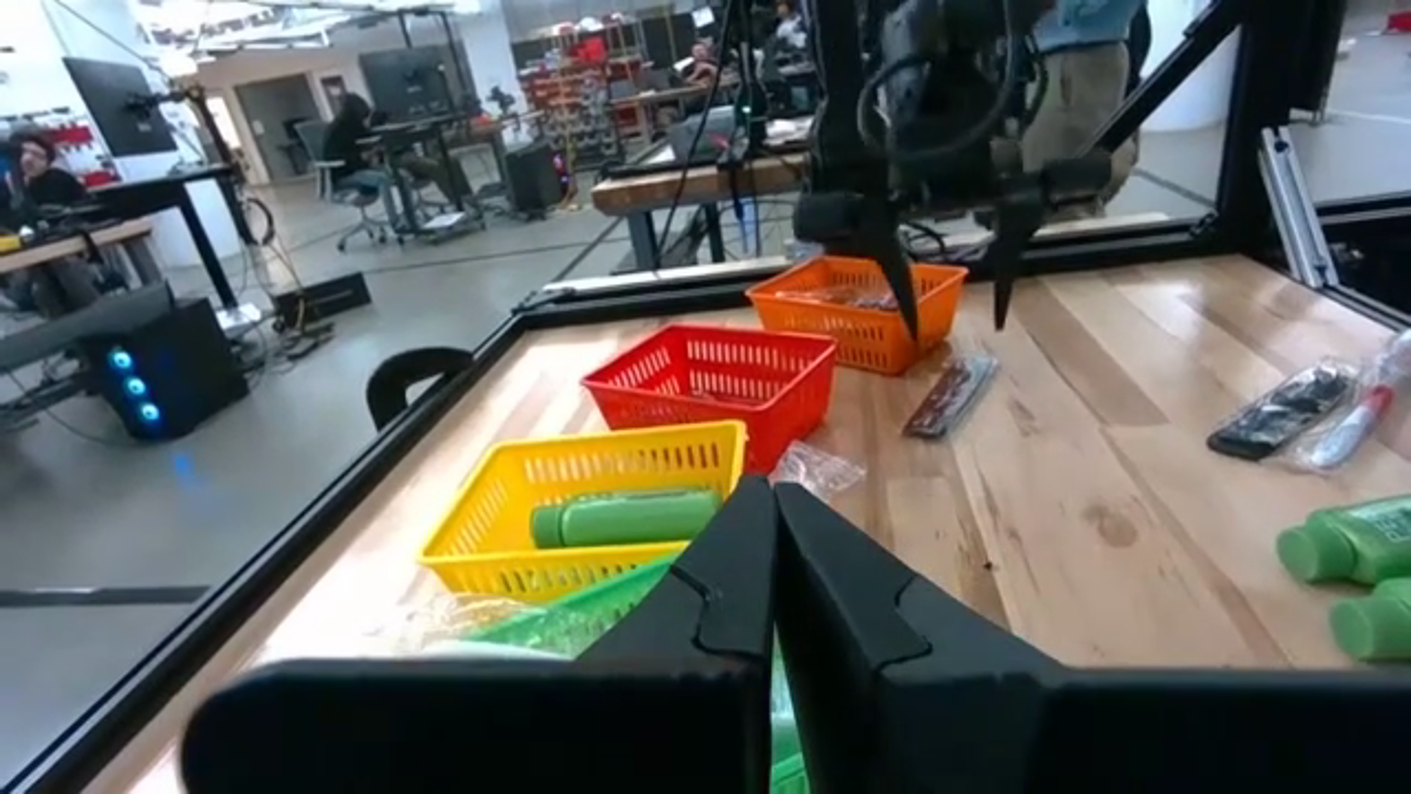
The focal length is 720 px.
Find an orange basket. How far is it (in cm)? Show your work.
Pixel: (878, 349)
Opposite edges: (756, 306), (951, 322)
Span in the image = √((951 - 756)² + (322 - 306)²) = 196 px
Actual span ≈ 17.5 cm
Depth = focal length · actual span / span in the image = 720 · 17.5 / 196 = 64.3 cm
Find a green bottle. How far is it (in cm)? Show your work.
Pixel: (1350, 548)
Opposite edges: (1343, 508), (1343, 578)
Span in the image = 578 - 508 = 70 px
Actual span ≈ 3.2 cm
Depth = focal length · actual span / span in the image = 720 · 3.2 / 70 = 32.9 cm
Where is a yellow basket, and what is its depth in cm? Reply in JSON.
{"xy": [569, 462], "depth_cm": 47.4}
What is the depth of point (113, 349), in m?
3.04
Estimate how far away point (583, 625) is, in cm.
31.3
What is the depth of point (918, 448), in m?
0.50
